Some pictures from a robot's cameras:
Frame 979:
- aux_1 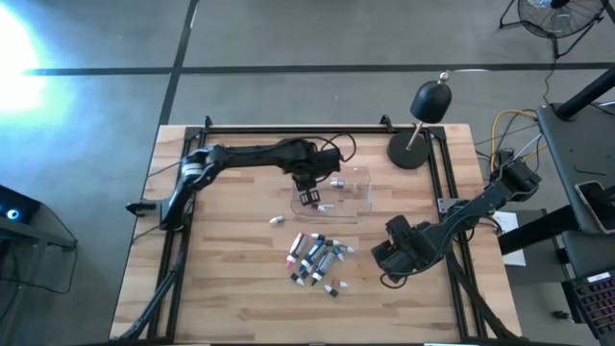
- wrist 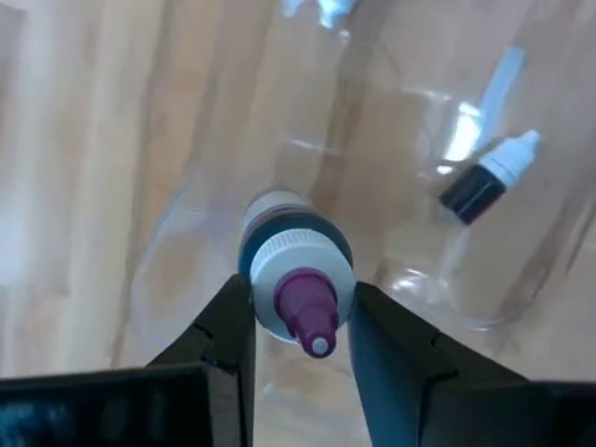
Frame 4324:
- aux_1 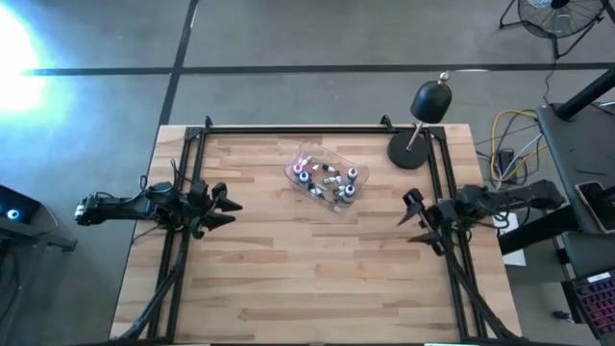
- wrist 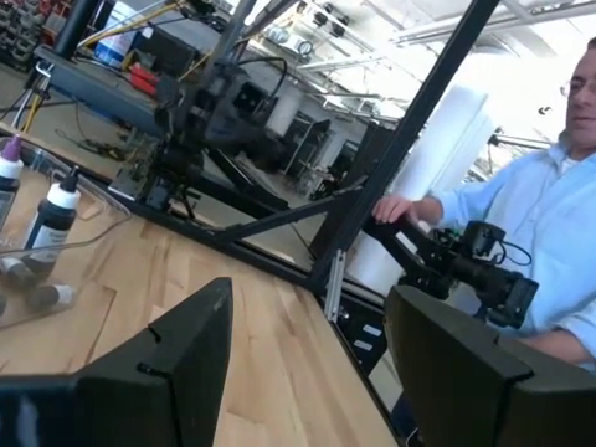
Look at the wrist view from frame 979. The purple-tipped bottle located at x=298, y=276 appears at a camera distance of 9.3 centimeters.
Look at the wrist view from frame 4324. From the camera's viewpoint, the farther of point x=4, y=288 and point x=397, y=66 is point x=397, y=66.
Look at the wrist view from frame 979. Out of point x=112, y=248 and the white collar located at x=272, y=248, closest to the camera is the white collar located at x=272, y=248.
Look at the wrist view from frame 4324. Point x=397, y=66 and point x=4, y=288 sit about 405.0 centimeters from each other.
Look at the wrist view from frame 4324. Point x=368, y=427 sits 39.6 centimeters from the camera.
